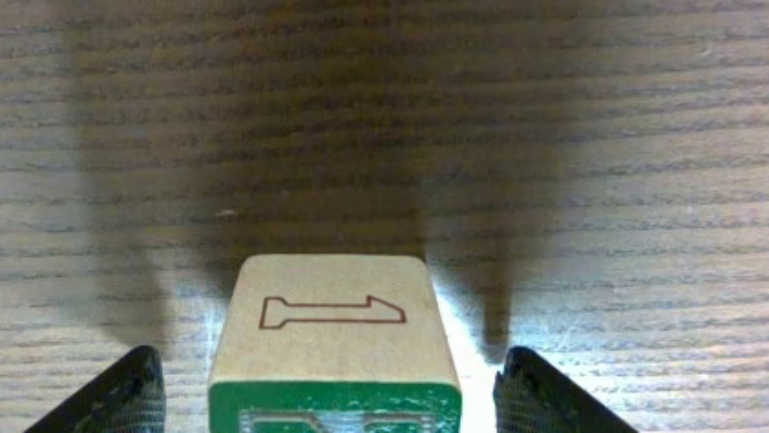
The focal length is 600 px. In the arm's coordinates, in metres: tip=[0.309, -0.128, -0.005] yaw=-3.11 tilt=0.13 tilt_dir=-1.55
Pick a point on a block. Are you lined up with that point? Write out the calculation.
Block: at (335, 401)
Where the gripper would land: (320, 355)
Error right in the image ≈ 0.003 m
Error up in the image ≈ 0.016 m (measured in the arm's xy plane; from this camera angle, the point appears below the landing spot)
Image right, in the arm's axes = (cos(yaw), sin(yaw)) = (cos(-3.11), sin(-3.11)) = (-1.000, -0.032)
Image up, in the arm's axes = (-sin(yaw), cos(yaw)) = (0.032, -1.000)
Move = error right · image right + error up · image up = 0.003 · (-1.000, -0.032) + 0.016 · (0.032, -1.000) = (-0.002, -0.016) m
Target = tip + move = (0.309, -0.128) + (-0.002, -0.016) = (0.307, -0.144) m
Distance to move = √((-0.002)² + (-0.016)²) = 0.016 m
Lined up (within 0.02 m)? 0.016 < 0.02, so yes
